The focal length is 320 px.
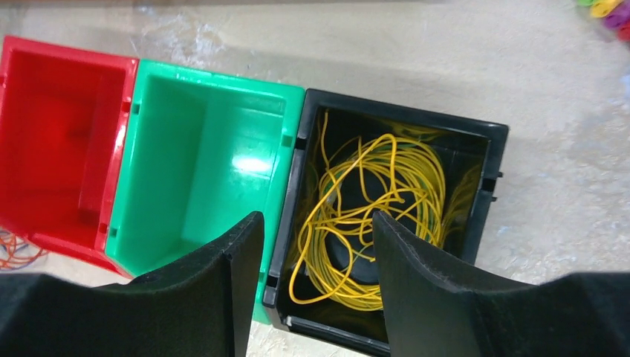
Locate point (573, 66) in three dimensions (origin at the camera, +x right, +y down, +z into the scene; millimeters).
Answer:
(191, -89, 242)

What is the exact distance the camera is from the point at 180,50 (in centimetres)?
30.2

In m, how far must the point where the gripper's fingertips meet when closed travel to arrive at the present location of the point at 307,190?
0.069

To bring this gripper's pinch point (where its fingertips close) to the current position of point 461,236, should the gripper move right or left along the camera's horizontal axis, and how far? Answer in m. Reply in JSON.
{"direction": "right", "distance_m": 0.086}

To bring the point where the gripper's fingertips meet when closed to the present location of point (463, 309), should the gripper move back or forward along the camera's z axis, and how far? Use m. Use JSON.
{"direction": "back", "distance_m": 0.097}

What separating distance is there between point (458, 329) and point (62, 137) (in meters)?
0.360

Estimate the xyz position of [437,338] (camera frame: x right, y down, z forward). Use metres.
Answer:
(0.024, 0.032, 0.066)

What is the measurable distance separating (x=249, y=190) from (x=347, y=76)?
13.0 centimetres

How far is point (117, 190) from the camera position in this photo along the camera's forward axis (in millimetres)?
227

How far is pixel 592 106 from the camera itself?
24.0cm

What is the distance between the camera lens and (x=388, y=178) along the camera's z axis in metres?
0.262

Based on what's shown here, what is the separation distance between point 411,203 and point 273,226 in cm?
11.8

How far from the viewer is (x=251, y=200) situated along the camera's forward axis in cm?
29.0

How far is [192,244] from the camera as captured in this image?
0.301 metres

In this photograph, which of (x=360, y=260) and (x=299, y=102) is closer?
(x=299, y=102)

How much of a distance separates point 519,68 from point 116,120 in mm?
362

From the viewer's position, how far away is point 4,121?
0.249 meters

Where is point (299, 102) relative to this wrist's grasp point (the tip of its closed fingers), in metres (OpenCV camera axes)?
(-0.012, -0.066, 0.051)

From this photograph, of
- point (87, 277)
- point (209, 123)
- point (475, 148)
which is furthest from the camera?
point (87, 277)

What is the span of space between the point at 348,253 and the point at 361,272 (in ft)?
0.063

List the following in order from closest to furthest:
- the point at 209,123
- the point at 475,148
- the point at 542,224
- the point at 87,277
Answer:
1. the point at 475,148
2. the point at 542,224
3. the point at 209,123
4. the point at 87,277

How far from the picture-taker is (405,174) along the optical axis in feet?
0.839

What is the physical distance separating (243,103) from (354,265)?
0.528 feet

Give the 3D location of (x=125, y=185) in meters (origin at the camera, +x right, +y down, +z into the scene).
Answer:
(-0.138, 0.001, 0.225)

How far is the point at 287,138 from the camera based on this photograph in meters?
0.202

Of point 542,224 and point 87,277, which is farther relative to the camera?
point 87,277

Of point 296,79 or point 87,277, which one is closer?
point 296,79
